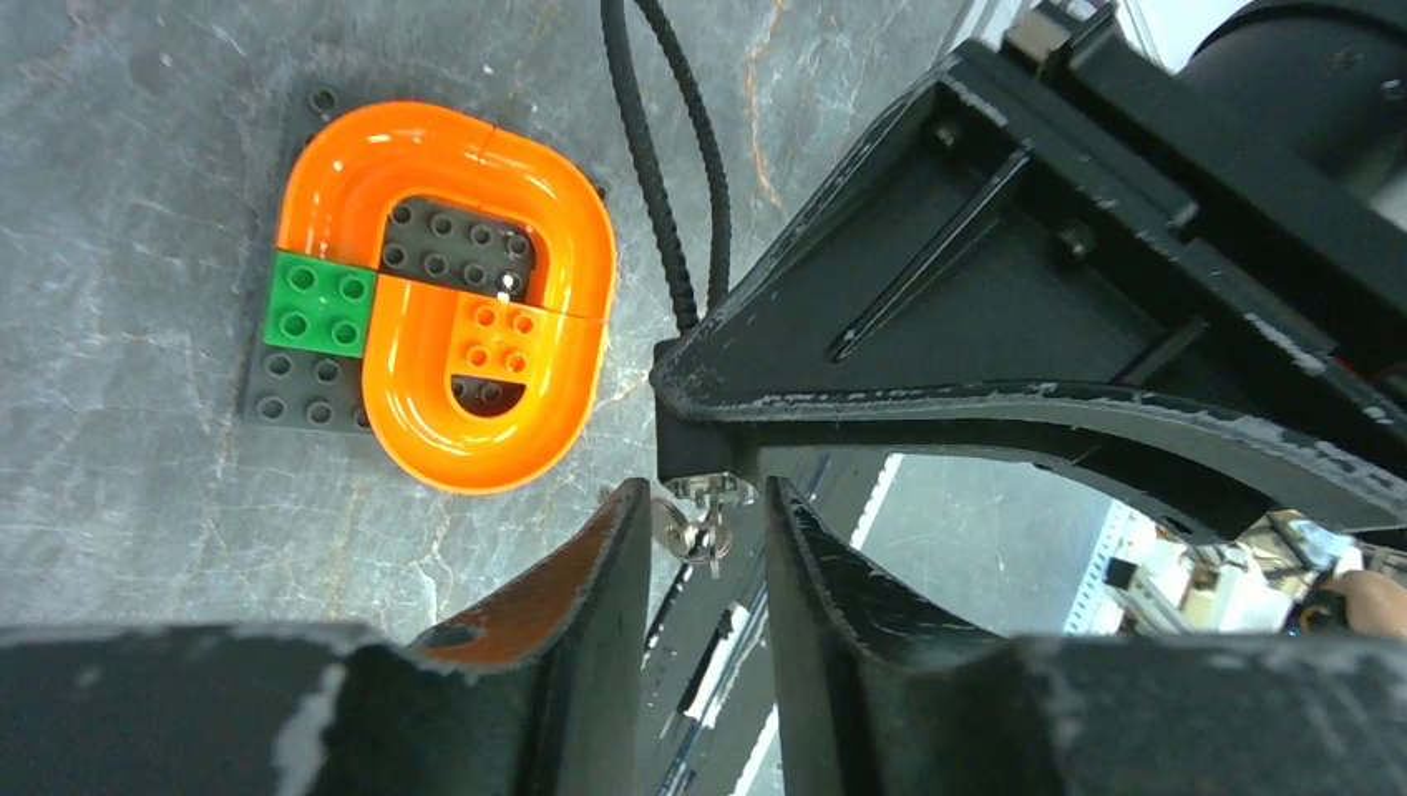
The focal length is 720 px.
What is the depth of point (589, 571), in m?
0.093
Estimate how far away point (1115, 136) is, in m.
0.122
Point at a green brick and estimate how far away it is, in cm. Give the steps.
Position in the image: (319, 291)
Edge pixels: (311, 351), (326, 261)
Span in the image = √((326 − 311)² + (351 − 261)²) = 91 px
True span ≈ 3.1 cm
Depth = focal length × true span ÷ span in the image = 720 × 3.1 ÷ 91 = 24.5 cm
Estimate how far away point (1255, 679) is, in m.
0.032
